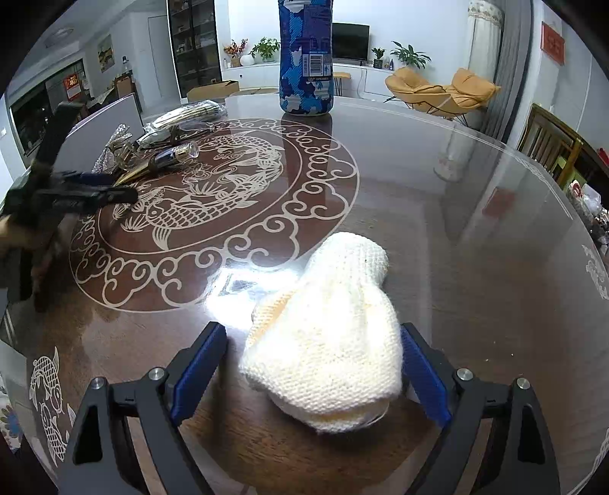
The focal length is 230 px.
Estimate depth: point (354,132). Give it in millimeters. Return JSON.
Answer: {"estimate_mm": 289}
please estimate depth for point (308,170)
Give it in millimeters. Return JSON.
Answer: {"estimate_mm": 221}
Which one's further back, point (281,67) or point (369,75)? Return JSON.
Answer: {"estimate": "point (369,75)"}
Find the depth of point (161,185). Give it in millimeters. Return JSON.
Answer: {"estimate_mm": 216}
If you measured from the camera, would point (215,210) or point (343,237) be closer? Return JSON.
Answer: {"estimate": "point (343,237)"}
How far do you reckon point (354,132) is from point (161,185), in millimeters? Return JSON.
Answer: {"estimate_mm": 257}
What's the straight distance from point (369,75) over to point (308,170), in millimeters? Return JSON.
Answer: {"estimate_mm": 2955}
